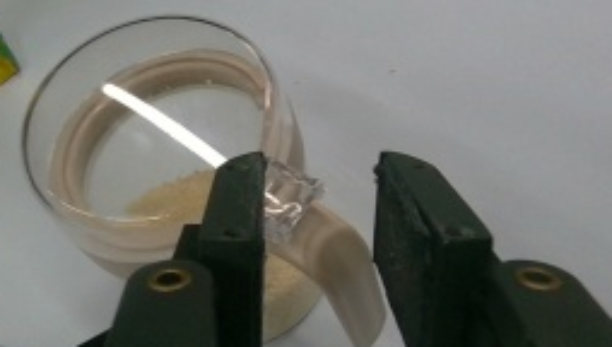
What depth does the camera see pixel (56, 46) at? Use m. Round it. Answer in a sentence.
Pixel (56, 46) lies at roughly 0.34 m from the camera.

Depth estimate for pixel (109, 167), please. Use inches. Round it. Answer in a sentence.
The distance between the lens and pixel (109, 167) is 7 in.

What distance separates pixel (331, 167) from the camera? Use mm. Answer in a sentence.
Looking through the camera, pixel (331, 167) is about 254 mm away.

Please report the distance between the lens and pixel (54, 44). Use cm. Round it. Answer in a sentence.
In this image, the depth of pixel (54, 44) is roughly 34 cm.

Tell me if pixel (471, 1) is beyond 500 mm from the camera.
no

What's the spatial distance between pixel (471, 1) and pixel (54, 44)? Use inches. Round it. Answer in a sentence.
Pixel (471, 1) and pixel (54, 44) are 11 in apart.

